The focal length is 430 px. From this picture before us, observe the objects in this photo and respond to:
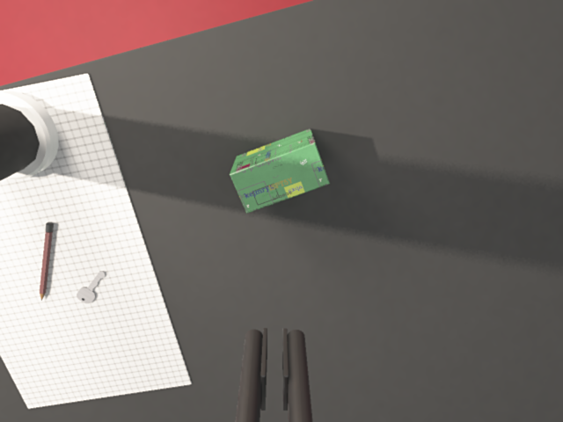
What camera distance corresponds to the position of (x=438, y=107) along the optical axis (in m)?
0.45

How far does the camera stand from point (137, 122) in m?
0.46

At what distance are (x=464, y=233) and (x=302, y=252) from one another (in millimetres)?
191

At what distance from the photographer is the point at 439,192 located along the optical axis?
0.48 meters

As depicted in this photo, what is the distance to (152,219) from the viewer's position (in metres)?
0.49

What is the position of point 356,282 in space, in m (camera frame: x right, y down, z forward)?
(0.092, 0.087, 0.526)

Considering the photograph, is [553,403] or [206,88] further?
[553,403]

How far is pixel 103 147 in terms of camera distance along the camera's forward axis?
462mm

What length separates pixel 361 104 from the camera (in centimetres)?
44.8

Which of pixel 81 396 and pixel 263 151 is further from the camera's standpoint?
pixel 81 396

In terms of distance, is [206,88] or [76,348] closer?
[206,88]

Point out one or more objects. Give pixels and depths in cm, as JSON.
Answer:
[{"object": "box", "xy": [278, 171], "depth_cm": 40.2}, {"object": "key", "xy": [89, 290], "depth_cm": 52.3}, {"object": "pencil", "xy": [46, 258], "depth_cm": 50.2}]

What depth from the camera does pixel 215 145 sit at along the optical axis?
1.522 feet

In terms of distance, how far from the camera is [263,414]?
602 millimetres

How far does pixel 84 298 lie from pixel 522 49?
1.844ft

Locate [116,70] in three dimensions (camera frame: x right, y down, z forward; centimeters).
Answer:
(-16.7, -14.2, 43.6)

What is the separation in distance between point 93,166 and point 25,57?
35.21 inches

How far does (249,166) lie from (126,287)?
0.792 feet
